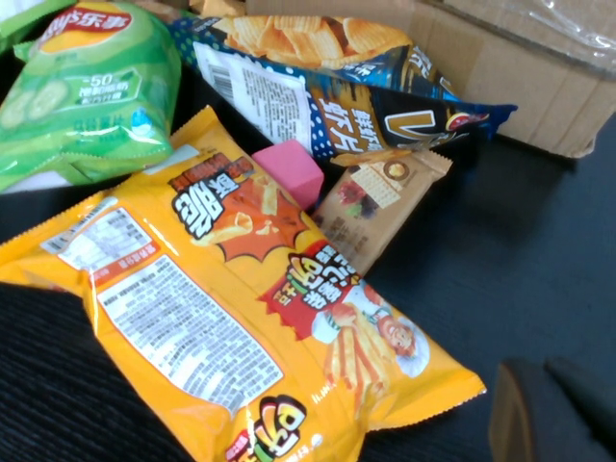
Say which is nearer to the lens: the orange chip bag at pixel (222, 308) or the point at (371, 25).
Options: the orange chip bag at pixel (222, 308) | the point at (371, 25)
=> the orange chip bag at pixel (222, 308)
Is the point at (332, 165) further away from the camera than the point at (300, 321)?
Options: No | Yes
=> Yes
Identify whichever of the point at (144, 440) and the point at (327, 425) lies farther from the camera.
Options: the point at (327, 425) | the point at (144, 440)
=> the point at (144, 440)
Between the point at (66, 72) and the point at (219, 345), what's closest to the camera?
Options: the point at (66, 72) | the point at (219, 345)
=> the point at (219, 345)
